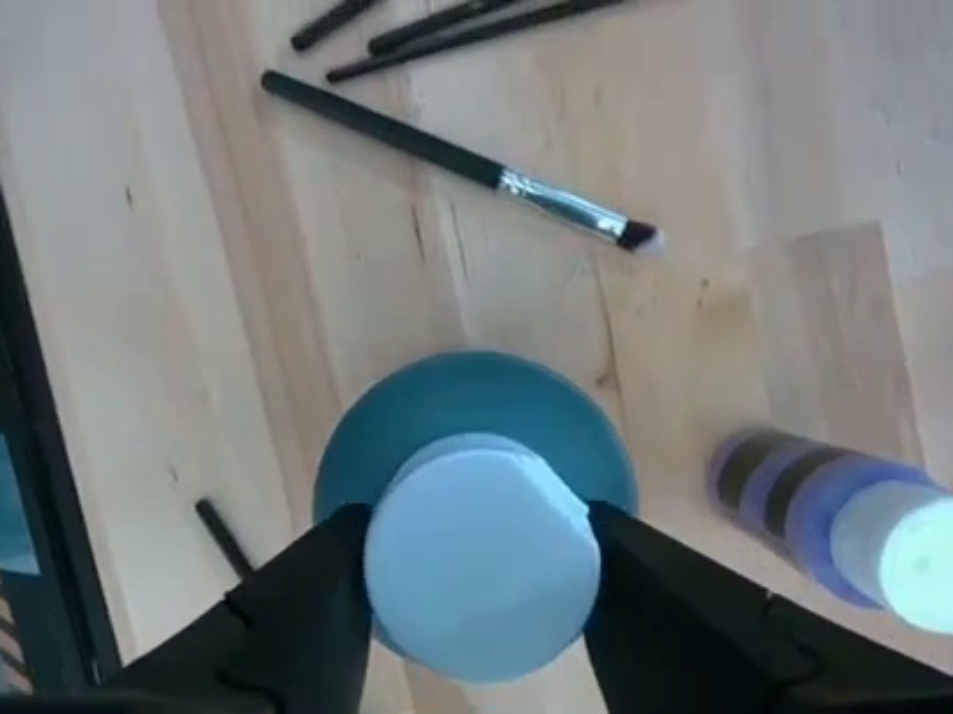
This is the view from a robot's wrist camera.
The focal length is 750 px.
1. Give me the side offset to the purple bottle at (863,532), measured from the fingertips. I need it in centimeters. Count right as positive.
8.1
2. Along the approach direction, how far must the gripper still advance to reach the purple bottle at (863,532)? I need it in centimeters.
3.9
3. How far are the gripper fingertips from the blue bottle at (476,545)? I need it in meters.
0.021
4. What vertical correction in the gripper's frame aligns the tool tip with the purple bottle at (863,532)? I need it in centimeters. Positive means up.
-2.1
